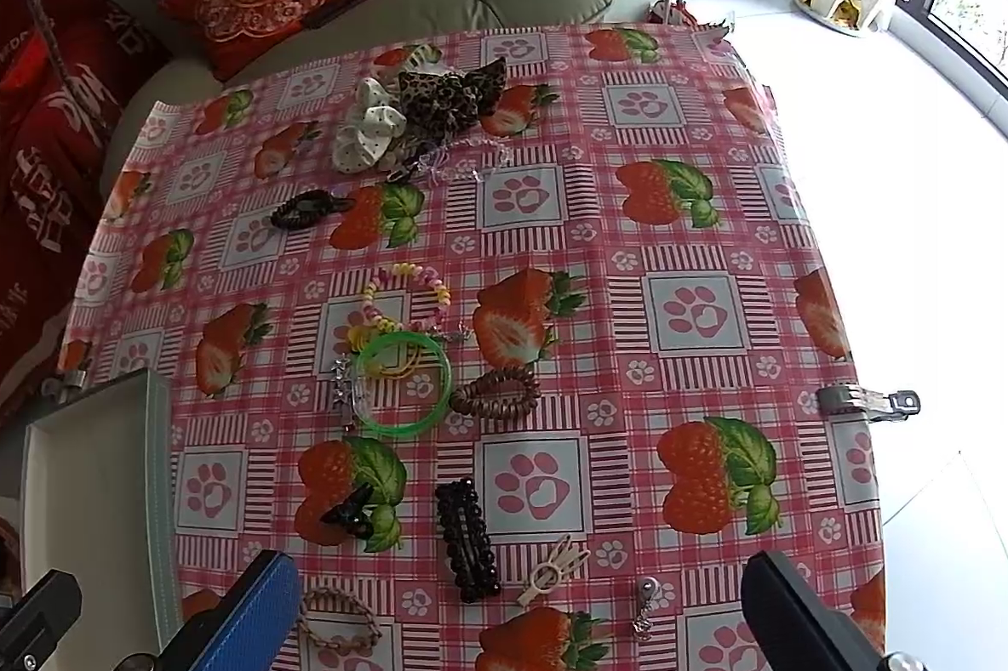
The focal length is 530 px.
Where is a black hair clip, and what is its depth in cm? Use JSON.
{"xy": [458, 503], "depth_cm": 34.0}
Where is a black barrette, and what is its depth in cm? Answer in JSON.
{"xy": [307, 208], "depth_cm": 43.8}
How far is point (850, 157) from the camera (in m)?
1.154
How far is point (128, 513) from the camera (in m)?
0.359
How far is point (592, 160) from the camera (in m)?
0.433
